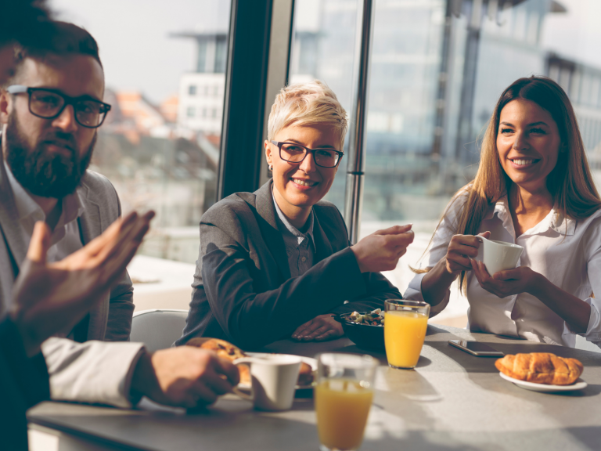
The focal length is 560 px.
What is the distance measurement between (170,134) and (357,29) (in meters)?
1.05

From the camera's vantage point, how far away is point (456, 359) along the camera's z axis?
127 centimetres

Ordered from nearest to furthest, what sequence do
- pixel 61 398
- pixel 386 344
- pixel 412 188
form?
pixel 61 398 < pixel 386 344 < pixel 412 188

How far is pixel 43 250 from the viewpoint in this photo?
0.66 metres

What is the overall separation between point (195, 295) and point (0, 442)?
765mm

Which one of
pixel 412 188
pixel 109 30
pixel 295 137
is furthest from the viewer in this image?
pixel 412 188

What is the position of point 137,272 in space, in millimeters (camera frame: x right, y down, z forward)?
(-945, 274, 3241)

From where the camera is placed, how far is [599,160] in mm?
7631

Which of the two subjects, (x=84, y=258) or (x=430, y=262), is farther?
(x=430, y=262)

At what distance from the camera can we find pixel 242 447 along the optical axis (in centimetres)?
75

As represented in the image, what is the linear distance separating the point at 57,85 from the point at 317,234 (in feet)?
2.81

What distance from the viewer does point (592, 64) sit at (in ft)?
24.9

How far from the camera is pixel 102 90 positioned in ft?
3.77

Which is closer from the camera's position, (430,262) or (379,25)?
(430,262)

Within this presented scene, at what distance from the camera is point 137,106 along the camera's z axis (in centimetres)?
258

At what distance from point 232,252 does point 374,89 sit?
158cm

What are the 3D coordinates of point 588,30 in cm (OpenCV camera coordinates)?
(380, -258, 739)

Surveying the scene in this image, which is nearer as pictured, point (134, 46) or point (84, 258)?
point (84, 258)

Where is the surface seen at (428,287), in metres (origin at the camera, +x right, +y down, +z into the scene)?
(0.38, 0.18, 1.66)

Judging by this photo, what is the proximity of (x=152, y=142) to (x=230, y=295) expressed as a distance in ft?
5.90

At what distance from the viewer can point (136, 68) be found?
2411 millimetres

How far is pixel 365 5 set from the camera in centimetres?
228

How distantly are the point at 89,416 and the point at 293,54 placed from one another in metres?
1.95
